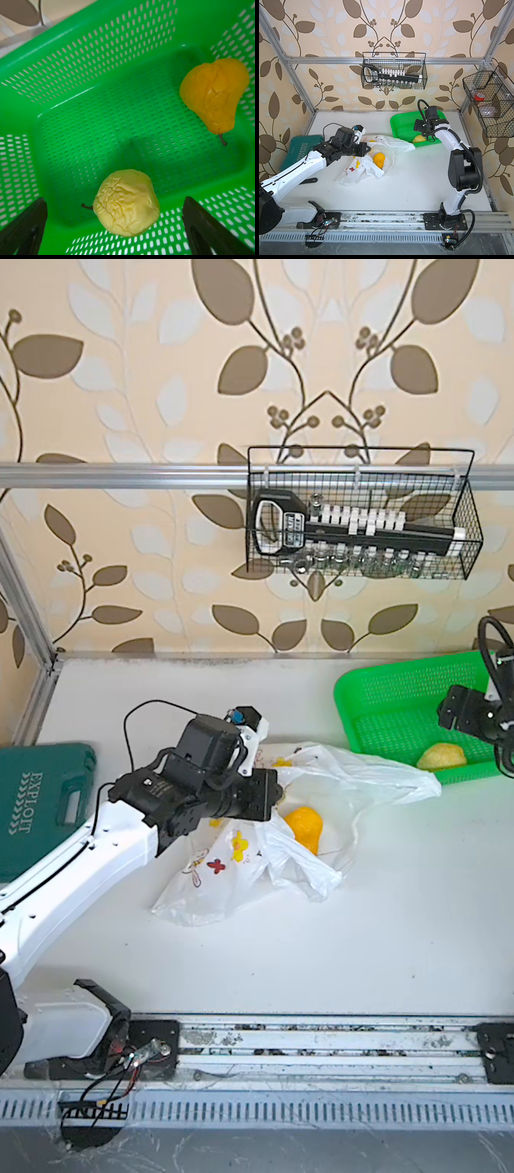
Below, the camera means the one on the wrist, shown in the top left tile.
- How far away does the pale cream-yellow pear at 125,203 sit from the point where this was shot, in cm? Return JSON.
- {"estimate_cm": 15.1}
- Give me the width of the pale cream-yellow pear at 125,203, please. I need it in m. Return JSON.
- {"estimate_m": 0.071}
